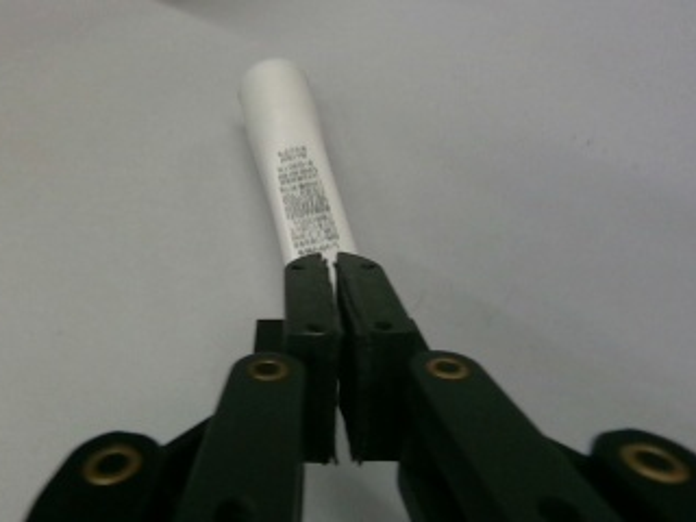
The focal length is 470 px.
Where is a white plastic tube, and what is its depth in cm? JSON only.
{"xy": [277, 103], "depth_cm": 15.0}
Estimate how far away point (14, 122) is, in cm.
18.8
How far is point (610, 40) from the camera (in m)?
0.177
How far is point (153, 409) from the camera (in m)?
0.127
